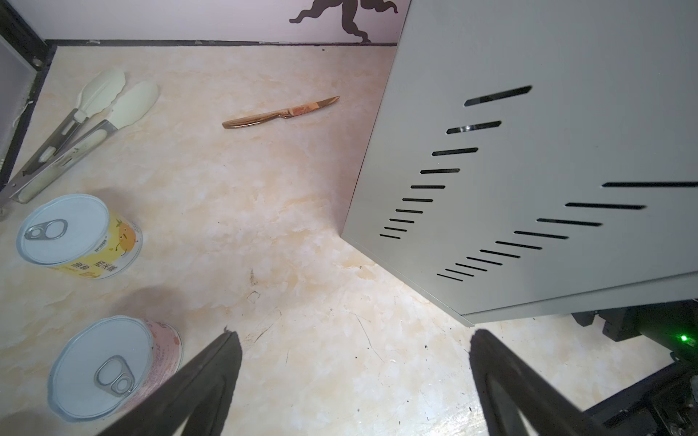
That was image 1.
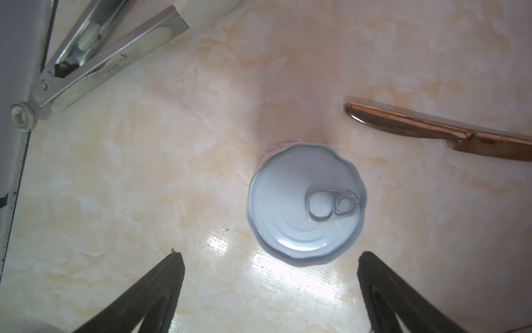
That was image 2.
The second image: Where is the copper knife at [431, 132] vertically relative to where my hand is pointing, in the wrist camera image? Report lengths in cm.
3.3 cm up
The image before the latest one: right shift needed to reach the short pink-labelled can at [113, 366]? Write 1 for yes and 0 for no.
0
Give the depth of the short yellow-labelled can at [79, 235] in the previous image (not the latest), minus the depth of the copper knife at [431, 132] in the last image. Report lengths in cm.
8.6 cm
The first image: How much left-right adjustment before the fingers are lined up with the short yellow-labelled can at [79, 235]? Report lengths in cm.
27.8 cm left
